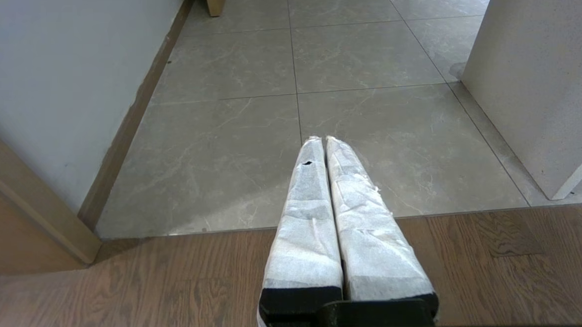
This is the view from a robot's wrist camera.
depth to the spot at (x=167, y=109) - 127.1cm
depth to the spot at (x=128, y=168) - 105.4cm
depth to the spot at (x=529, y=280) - 73.5cm
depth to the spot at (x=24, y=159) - 69.8cm
